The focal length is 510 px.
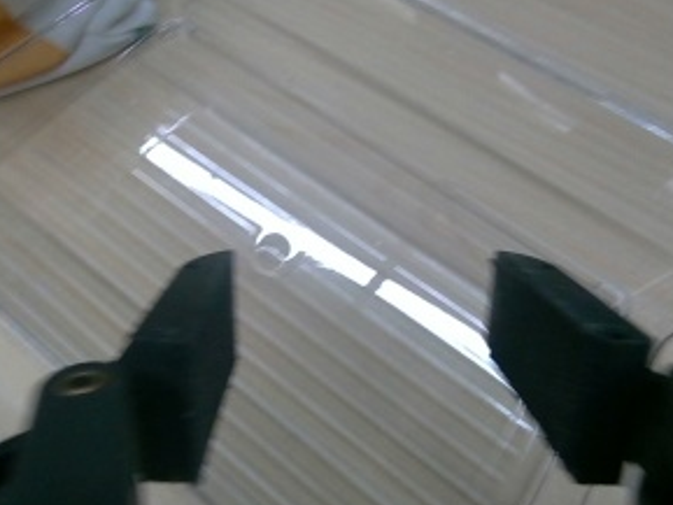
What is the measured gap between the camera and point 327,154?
0.759 feet

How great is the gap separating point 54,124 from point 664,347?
0.278m

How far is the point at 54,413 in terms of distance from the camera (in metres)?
0.059

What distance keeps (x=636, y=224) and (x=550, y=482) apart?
120 mm

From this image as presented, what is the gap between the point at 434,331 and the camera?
0.198m

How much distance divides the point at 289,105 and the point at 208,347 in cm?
18.6

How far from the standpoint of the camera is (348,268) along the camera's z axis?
0.679ft

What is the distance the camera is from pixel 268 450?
0.174 metres

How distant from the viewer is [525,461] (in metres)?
0.179

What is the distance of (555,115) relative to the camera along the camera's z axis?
0.252 m

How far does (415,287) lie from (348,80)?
0.372 ft

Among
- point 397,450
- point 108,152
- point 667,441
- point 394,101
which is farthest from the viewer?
point 394,101

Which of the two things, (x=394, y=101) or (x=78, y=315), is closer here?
(x=78, y=315)

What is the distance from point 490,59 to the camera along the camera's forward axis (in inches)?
10.46

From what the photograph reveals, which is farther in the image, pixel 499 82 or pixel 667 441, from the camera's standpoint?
pixel 499 82

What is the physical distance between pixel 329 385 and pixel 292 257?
2.13 inches

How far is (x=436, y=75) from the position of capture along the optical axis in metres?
0.258

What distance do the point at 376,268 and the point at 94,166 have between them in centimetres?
13.2

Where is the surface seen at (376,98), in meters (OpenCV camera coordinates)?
(0.019, -0.075, 0.248)

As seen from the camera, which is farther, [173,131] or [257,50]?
[257,50]

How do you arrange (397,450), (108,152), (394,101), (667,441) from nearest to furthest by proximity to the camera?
1. (667,441)
2. (397,450)
3. (108,152)
4. (394,101)

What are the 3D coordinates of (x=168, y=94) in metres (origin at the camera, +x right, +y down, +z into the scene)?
(-0.081, -0.076, 0.241)

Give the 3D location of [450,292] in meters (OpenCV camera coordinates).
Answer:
(0.046, 0.016, 0.206)
